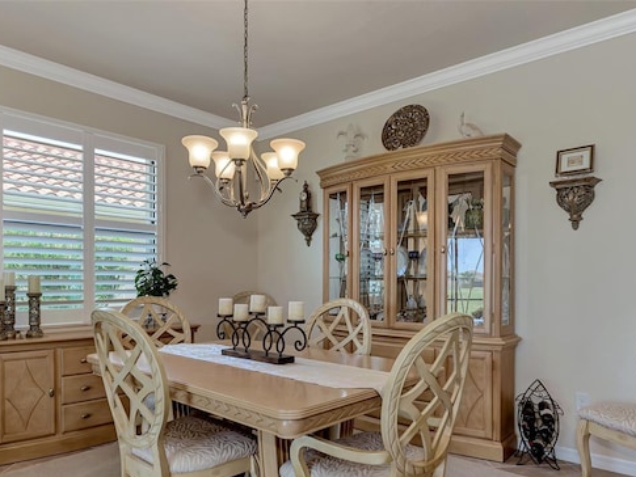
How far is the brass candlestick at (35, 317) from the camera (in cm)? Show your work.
Edge pixels: (34, 293), (34, 337)
Actual size ≈ 30.2 cm
Apparent size = 337 − 293 = 44 px
Focal length ≈ 460 px
Distance from the camera = focal length × actual size ÷ apparent size = 460 × 30.2 ÷ 44 = 315.7 cm
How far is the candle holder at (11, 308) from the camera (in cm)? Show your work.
Edge pixels: (10, 285), (11, 339)
Actual size ≈ 36.1 cm
Apparent size = √((11 − 10)² + (339 − 285)²) = 54 px
Distance from the camera = focal length × actual size ÷ apparent size = 460 × 36.1 ÷ 54 = 307.5 cm
